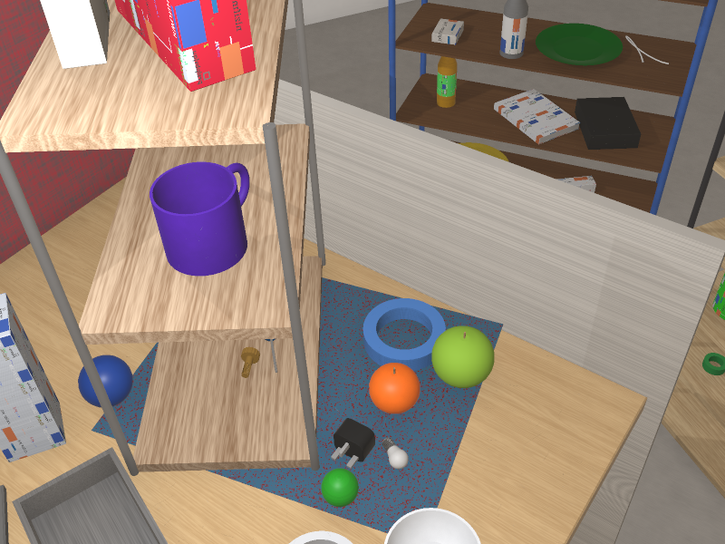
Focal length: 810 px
Q: How far into the scene is the plug seen at (x=352, y=442), counting from the camera? Use metres.
A: ~0.946 m
Q: Please compute the straight-line distance between the ball seen at (x=111, y=380) and point (x=227, y=172). Use metres.
A: ~0.331 m
Q: Point (x=715, y=516) and the bolt seen at (x=249, y=359): which one is nearer to the camera?
A: The bolt seen at (x=249, y=359)
Q: At what distance from the camera does the ball seen at (x=111, y=380) appear? Use metres.
A: ~0.999 m
Q: Say which is more distant from the camera: point (x=126, y=49) or point (x=40, y=438).
A: Point (x=40, y=438)
Q: point (x=144, y=144) or point (x=177, y=423) nearer to camera
A: Point (x=144, y=144)
